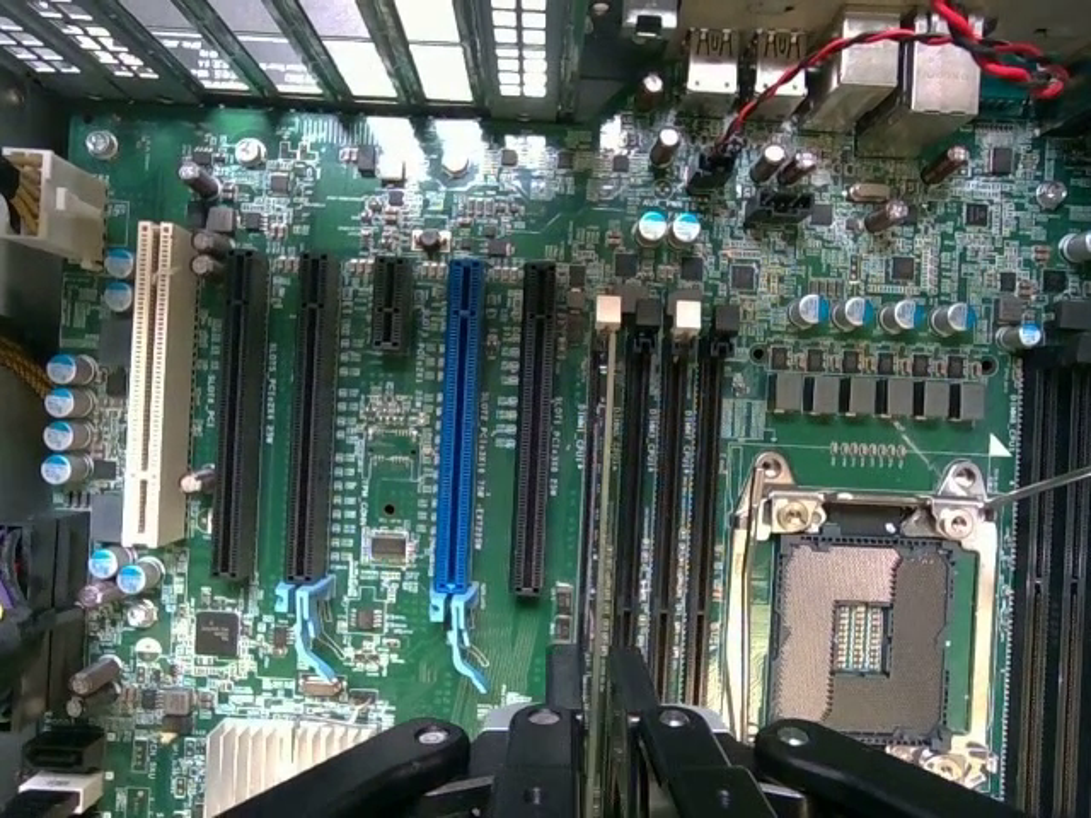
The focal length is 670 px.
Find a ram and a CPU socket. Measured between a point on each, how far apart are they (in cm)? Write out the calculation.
Ram: at (599, 512), depth ≈ 18.9 cm
CPU socket: at (860, 634), depth ≈ 19.0 cm
Offset in the image plane ≈ 8.3 cm
Depth offset = 19.0 - 18.9 = 0.1 cm
Distance = √(offset in the image plane² + depth offset²) = √(8.3² + 0.1²) = 8.3 cm
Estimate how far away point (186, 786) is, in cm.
18.9
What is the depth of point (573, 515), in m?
0.191
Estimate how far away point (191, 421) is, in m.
0.189
